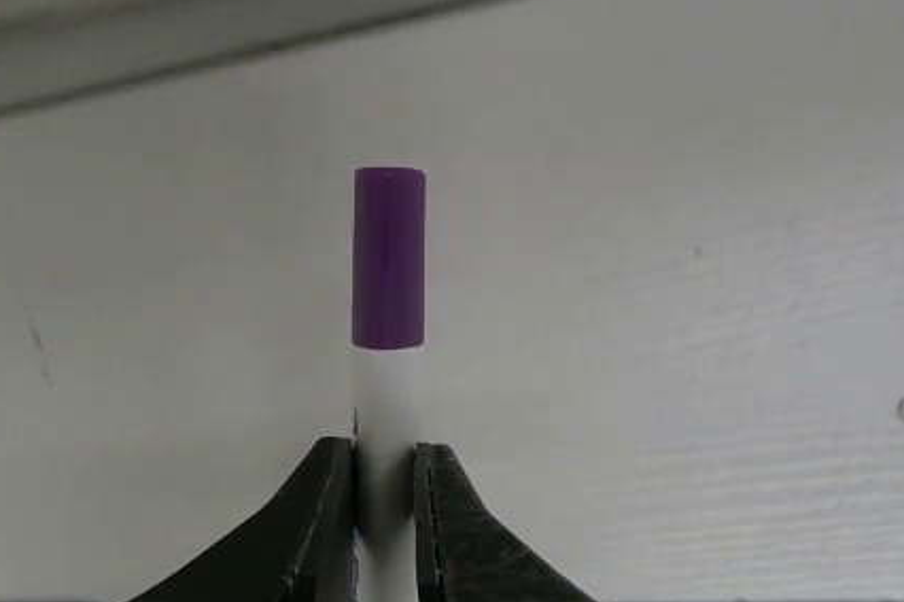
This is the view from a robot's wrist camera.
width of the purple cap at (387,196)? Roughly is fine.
about 1 cm
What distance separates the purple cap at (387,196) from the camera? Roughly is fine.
about 14 cm
